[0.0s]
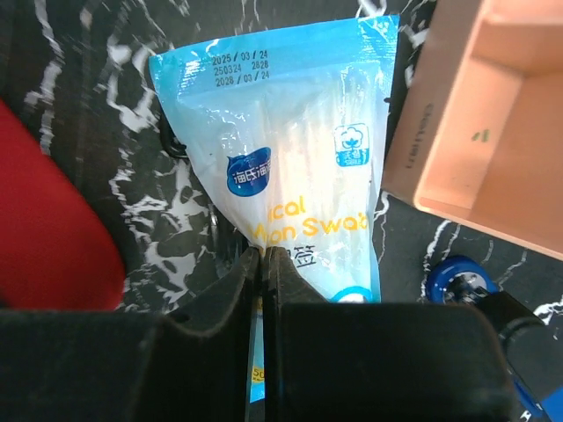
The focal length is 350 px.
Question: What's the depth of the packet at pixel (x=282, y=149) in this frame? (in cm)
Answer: 13.0

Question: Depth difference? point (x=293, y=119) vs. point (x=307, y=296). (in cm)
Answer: 4.0

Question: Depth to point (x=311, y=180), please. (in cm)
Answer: 14.0

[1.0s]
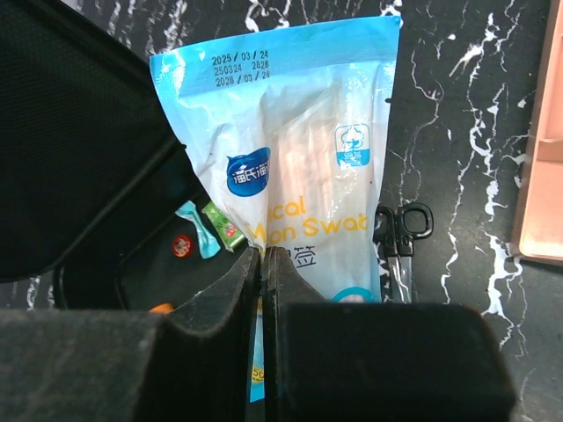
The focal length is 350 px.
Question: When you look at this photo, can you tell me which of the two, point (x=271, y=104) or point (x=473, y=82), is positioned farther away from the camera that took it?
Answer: point (x=473, y=82)

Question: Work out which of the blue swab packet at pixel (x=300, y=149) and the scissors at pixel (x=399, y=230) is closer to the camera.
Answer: blue swab packet

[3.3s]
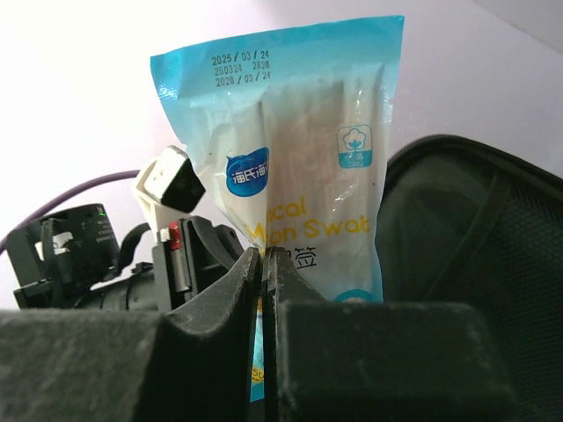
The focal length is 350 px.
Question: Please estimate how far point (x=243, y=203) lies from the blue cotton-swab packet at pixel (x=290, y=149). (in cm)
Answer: 2.8

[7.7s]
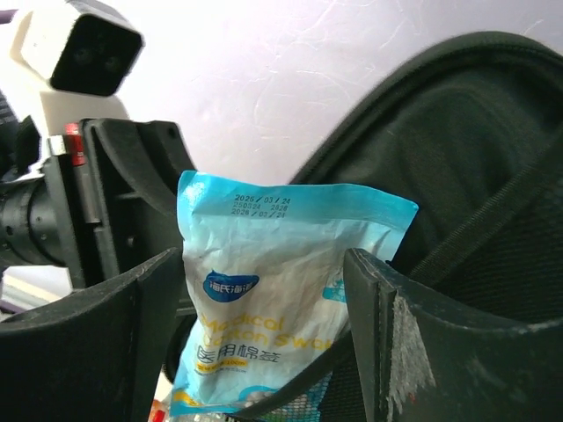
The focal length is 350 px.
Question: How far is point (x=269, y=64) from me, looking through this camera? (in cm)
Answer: 44.1

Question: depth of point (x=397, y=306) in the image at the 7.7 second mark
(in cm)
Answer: 8.4

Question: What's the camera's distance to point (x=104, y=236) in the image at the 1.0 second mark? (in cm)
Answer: 38.2

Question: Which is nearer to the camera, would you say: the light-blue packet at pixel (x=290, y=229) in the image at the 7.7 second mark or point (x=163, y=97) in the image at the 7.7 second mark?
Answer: light-blue packet at pixel (x=290, y=229) in the image at the 7.7 second mark

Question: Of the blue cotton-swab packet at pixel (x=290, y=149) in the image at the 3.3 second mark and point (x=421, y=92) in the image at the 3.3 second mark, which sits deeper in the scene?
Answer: point (x=421, y=92) in the image at the 3.3 second mark

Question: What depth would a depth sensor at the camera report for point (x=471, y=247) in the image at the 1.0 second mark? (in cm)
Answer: 28.9

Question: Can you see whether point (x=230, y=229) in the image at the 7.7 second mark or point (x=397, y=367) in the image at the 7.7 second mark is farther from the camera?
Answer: point (x=230, y=229) in the image at the 7.7 second mark

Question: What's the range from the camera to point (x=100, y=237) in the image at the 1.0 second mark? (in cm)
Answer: 38.0

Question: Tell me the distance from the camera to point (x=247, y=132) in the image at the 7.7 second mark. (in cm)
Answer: 48.8

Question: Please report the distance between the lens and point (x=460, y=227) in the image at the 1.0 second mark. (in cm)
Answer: 29.4

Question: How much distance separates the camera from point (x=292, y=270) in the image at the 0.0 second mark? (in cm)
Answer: 11.1

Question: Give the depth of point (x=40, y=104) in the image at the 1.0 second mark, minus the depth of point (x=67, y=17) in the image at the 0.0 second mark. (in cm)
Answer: 8.4

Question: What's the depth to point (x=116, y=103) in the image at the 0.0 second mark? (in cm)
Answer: 16.9

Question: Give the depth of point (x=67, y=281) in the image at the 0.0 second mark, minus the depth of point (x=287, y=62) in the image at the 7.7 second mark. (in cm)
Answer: -29.8

